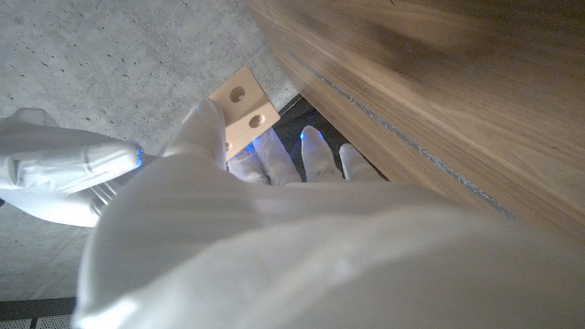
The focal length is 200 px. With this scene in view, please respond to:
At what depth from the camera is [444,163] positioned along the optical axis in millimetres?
256

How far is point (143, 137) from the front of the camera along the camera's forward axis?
0.737 metres

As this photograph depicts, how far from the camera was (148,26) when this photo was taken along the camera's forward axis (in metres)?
0.565

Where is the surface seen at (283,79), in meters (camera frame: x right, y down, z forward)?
(-0.017, -0.344, 0.845)

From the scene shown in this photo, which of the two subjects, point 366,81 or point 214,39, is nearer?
point 366,81

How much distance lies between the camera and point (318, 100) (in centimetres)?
61.6

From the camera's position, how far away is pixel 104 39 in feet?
1.776

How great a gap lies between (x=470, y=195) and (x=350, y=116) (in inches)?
10.35

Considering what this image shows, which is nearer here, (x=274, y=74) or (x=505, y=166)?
(x=505, y=166)

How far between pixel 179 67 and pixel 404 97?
0.678 metres

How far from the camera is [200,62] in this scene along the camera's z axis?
2.216 ft

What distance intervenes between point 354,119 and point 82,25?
2.302ft

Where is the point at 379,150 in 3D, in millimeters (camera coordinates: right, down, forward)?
(200, -39, 442)

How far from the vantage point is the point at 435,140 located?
0.241 metres

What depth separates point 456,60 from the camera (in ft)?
0.498

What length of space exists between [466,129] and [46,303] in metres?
1.657

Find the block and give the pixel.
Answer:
[242,111]

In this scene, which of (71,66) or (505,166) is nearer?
(505,166)
